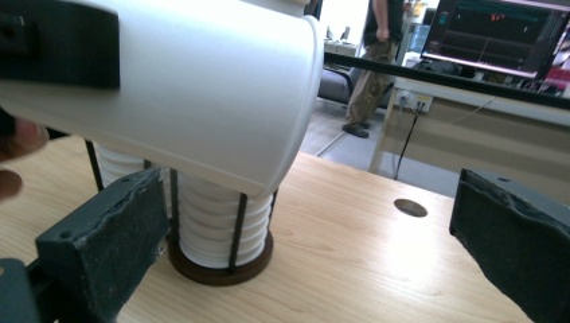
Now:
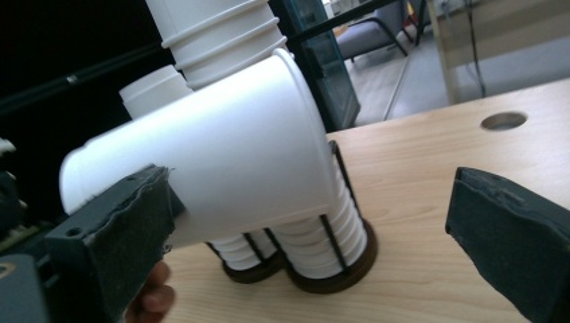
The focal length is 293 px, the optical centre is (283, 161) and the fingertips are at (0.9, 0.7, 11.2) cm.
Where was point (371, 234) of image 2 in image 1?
[269, 247]
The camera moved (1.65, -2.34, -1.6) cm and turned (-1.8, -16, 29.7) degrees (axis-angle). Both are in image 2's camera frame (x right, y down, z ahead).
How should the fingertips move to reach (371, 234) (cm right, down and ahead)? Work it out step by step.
Same point in image 1: (269, 247)
Lens distortion: small
With the camera's turn undone = (269, 247) rotated by (1.8, 16, -29.7) degrees = (393, 215)
Shift in x = 393 − 371 = 22 px
Pixels from centre = 393 − 283 = 110 px
Depth = (focal length × move right − pixels from centre × move ahead) / shift = (293 × 1.65 − 110 × (-1.6)) / 22 = (483.45 − (-176)) / 22 = 659.45 / 22 = 30.0 cm
Right of the camera = (x − centre x) × depth / focal length = (371 − 283) × 30.0 / 293 = 9.0 cm
Down from the camera = (y − centre y) × depth / focal length = (234 − 161) × 30.0 / 293 = 7.5 cm
From the fingertips = (right, down, depth) − fingertips = (9.0, 7.5, 30.0) − (0.9, 0.7, 11.2) = (8.1, 6.8, 18.8) cm
Would closing now pinch that exact spot? no
